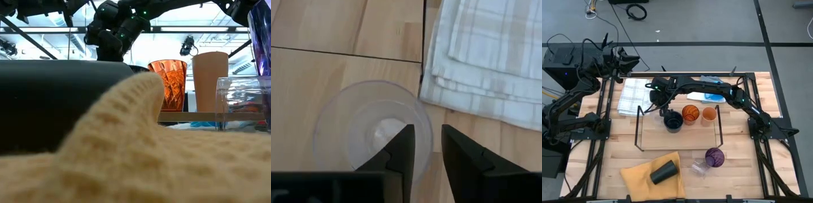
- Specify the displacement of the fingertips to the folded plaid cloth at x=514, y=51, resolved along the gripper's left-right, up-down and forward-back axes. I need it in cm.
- In the tool frame, the folded plaid cloth at x=514, y=51 is offset from the fingertips by 11.7 cm to the right, 2.9 cm up and 14.8 cm forward.
